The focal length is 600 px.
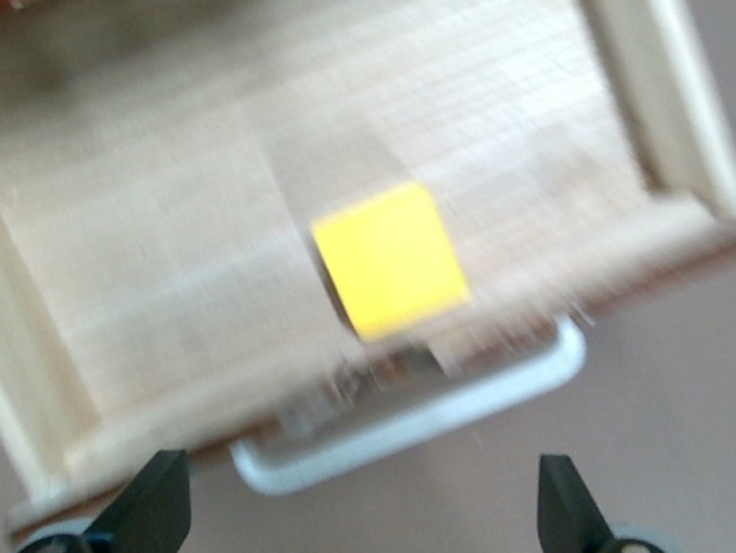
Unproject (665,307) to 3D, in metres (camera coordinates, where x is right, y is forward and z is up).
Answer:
(0.204, 0.394, -0.021)

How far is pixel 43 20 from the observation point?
28.1 centimetres

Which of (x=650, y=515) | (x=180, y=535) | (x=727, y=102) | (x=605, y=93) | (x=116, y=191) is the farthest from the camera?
(x=650, y=515)

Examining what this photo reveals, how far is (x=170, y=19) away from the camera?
0.910 ft

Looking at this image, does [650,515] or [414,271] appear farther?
[650,515]

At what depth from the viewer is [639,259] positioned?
22.5 centimetres

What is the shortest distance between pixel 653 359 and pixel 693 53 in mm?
237

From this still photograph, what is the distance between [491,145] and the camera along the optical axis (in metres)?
0.28

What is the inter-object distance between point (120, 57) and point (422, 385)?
0.684 ft

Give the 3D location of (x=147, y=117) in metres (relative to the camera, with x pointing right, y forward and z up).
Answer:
(-0.104, 0.285, 0.075)

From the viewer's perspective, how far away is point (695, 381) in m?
0.40

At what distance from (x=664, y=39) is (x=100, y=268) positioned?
10.84 inches

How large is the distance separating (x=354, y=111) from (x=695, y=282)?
0.27m

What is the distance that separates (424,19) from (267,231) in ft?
0.41

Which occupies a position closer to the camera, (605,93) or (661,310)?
(605,93)

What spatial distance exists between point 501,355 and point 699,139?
0.397 ft

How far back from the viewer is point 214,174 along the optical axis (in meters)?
0.29

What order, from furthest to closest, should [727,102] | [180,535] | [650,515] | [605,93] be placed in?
[650,515] → [727,102] → [605,93] → [180,535]

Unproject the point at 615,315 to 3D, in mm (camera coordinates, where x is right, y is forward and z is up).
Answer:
(169, 398, -26)

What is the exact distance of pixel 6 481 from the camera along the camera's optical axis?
0.43m

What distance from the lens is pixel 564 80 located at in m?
0.27

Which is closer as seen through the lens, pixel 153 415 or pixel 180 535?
pixel 180 535

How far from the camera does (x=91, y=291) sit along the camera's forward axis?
0.990 feet
